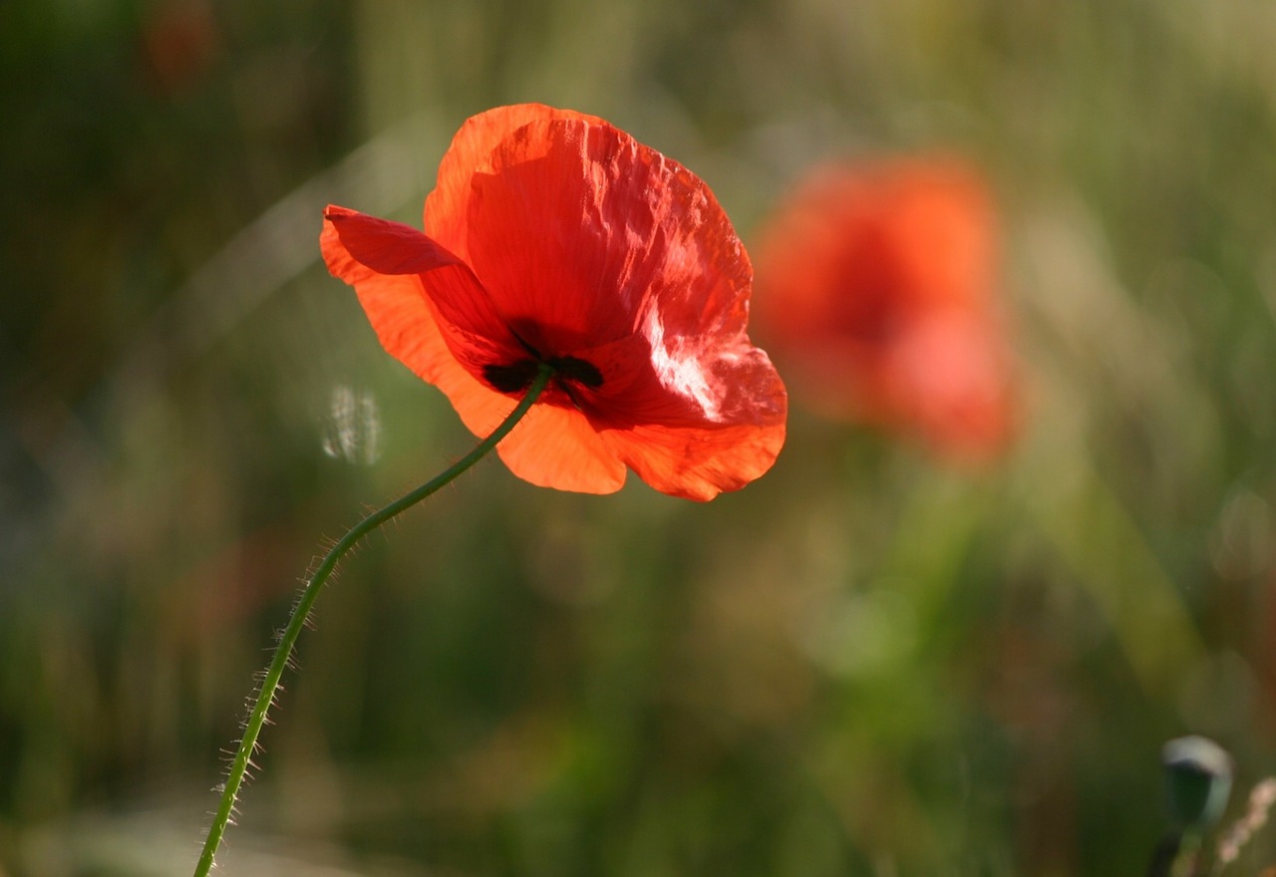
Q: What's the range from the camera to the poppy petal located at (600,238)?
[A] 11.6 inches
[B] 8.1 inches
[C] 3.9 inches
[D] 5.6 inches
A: [A] 11.6 inches
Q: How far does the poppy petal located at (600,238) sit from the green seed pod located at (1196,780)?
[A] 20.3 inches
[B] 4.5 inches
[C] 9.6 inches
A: [B] 4.5 inches
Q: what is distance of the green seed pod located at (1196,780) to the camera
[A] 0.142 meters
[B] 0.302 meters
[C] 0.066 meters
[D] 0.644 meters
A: [B] 0.302 meters
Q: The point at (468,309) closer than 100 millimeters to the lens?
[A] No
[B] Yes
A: [A] No
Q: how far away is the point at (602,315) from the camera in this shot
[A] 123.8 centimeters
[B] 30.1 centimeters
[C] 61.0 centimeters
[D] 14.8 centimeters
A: [B] 30.1 centimeters
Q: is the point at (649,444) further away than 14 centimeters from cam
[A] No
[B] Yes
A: [B] Yes
